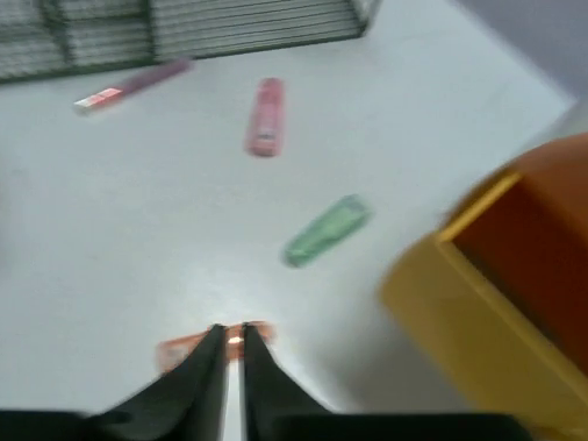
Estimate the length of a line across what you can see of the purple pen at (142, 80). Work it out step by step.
Actual span ≈ 11.9 cm
Opposite edges: (78, 109), (190, 59)
Apparent span = √((190 - 78)² + (109 - 59)²) = 123 px
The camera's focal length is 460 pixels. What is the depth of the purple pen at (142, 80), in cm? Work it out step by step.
Distance = focal length · actual span / apparent span = 460 · 11.9 / 123 = 44.5 cm
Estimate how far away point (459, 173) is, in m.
0.427
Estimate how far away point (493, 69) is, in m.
0.478
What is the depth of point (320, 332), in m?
0.363
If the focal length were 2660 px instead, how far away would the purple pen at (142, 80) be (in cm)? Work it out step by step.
Distance = focal length · actual span / apparent span = 2660 · 11.9 / 123 = 257.3 cm
